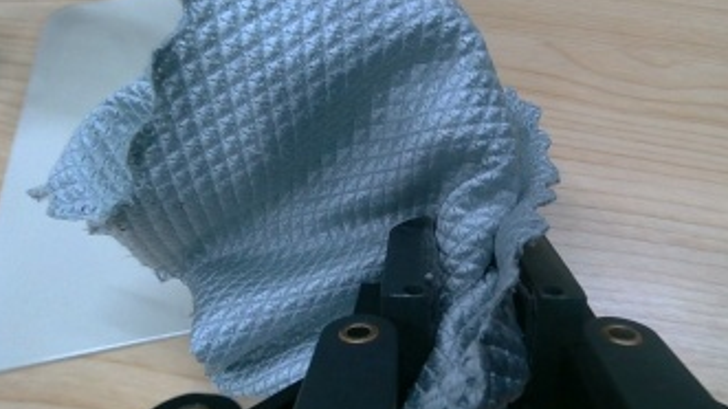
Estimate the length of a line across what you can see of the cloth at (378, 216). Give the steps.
Real span ≈ 7.6 cm
Edges: (255, 395), (487, 58)
Span in the image = √((487 − 255)² + (395 − 58)²) = 409 px
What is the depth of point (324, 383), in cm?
6.3
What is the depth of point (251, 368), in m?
0.093
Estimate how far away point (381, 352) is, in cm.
6.9
